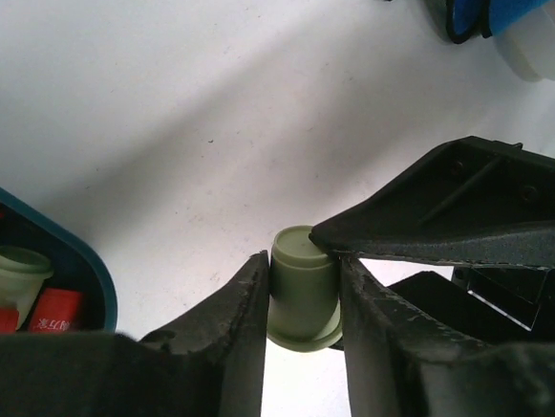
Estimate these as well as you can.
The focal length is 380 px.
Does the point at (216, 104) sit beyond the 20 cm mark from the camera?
yes
